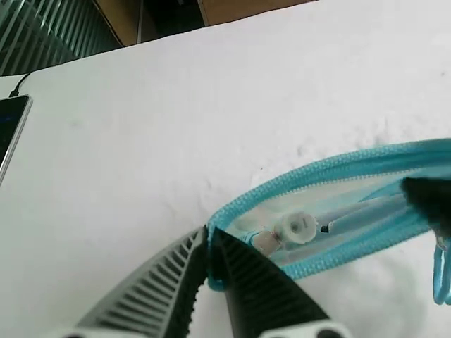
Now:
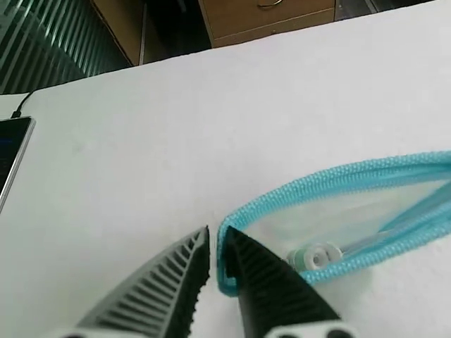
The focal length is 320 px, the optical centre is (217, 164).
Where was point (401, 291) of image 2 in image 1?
hidden
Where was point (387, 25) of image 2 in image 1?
out of view
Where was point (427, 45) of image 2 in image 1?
out of view
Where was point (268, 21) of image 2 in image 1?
out of view
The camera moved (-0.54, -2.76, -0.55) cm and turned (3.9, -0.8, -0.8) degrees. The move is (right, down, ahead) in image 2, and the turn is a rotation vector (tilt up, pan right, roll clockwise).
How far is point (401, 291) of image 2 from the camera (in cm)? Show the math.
Match in image 1: hidden, so can't triangulate
Estimated depth: about 27.1 cm
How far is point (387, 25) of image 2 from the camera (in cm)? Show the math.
Match in image 1: out of view, so can't triangulate
Estimated depth: about 37.0 cm
